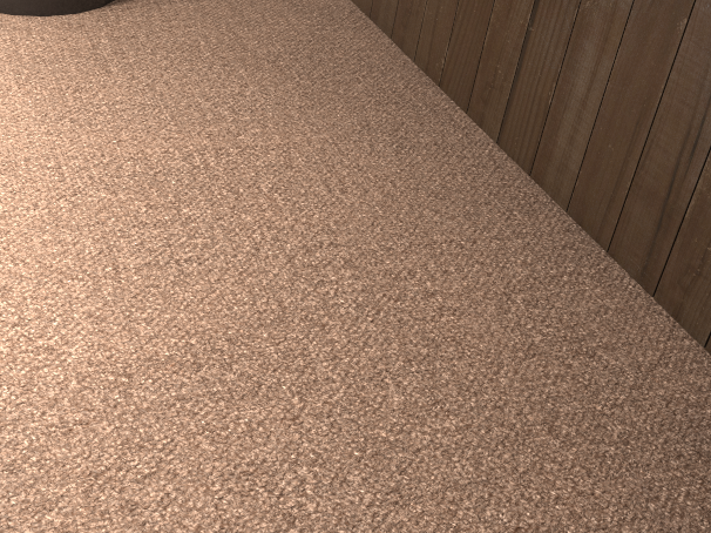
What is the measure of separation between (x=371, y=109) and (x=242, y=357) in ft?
4.71

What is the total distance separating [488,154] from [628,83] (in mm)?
670

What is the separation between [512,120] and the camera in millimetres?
3494

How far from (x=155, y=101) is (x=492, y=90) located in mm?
1166

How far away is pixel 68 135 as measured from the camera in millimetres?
3170

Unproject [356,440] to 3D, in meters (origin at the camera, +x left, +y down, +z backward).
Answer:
(0.00, 0.38, -2.34)

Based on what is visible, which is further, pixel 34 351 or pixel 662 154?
pixel 662 154

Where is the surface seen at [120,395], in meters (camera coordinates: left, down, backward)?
(0.53, 0.29, -2.32)

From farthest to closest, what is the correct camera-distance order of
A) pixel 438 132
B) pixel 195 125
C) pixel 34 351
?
pixel 438 132 > pixel 195 125 > pixel 34 351

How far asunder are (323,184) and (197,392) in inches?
39.9

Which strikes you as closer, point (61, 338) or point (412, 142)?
point (61, 338)

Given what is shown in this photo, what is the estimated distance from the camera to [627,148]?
3000 mm

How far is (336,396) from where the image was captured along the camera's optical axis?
2447 mm

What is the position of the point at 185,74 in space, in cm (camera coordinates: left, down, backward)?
(61, -69, -365)

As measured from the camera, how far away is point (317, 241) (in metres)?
2.94

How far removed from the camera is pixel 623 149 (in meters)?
3.01

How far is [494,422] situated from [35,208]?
4.47ft

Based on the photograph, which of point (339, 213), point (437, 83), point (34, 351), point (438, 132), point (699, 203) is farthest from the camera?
point (437, 83)

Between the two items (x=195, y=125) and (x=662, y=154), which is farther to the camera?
(x=195, y=125)

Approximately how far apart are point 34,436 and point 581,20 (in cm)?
197

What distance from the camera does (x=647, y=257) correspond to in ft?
9.83

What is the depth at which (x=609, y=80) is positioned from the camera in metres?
3.02

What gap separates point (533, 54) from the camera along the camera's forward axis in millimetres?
3337
